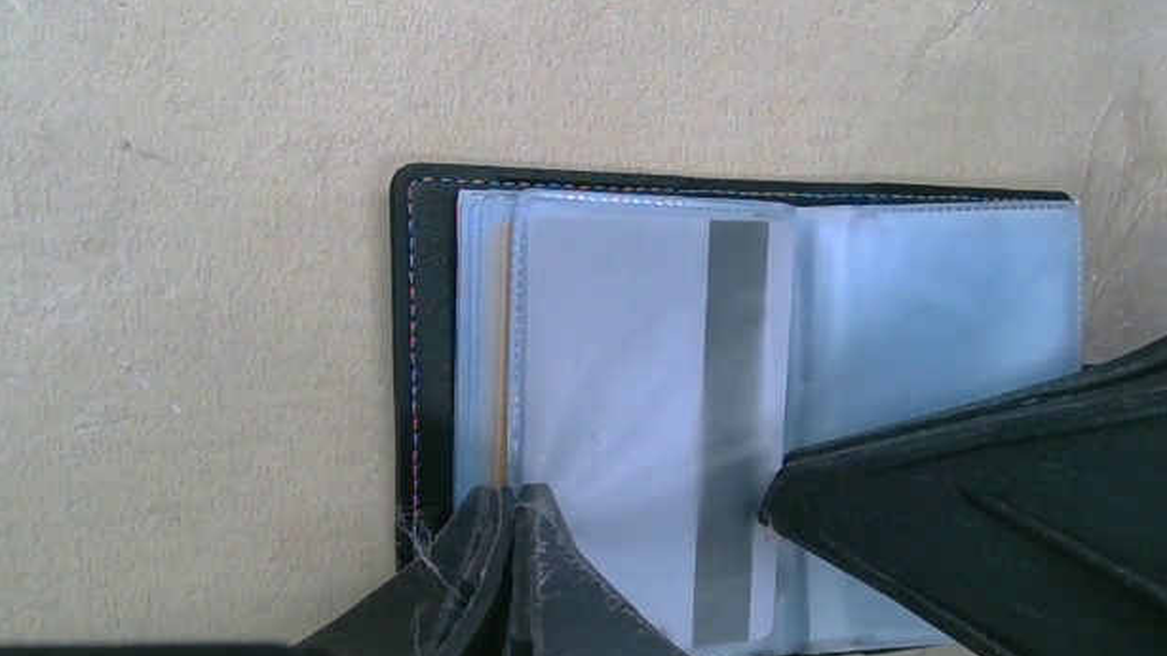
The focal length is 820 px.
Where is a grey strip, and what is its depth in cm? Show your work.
Position in the image: (738, 240)
Edge pixels: (724, 640), (739, 220)
Span in the image = sqrt((739 - 724)**2 + (640 - 220)**2) = 420 px
Actual span ~ 8.5 cm
Distance from the camera = focal length * actual span / span in the image = 820 * 8.5 / 420 = 16.6 cm
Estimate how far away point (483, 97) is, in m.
0.156
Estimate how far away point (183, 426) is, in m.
0.143
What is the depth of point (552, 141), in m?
0.160
